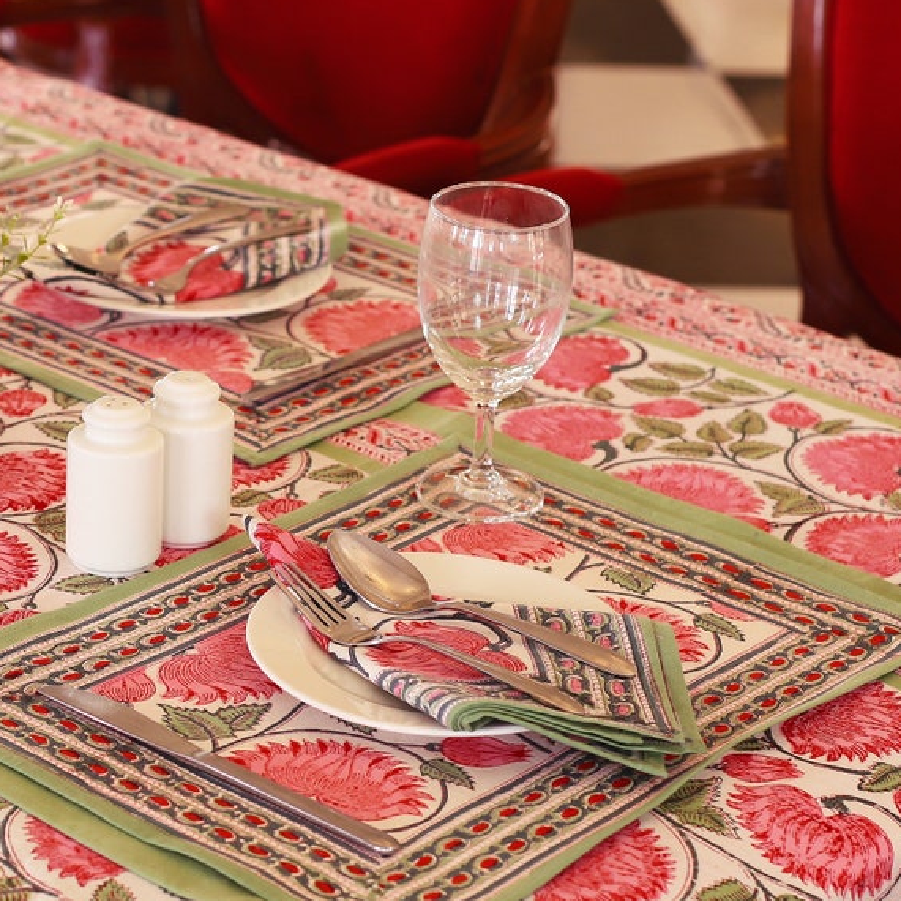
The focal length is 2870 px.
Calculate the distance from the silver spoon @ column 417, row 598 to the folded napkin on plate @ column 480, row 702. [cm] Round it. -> I'd say 11 cm.
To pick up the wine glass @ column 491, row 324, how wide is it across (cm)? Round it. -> It measures about 7 cm.
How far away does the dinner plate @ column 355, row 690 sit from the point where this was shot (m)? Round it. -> Looks like 1.36 m.
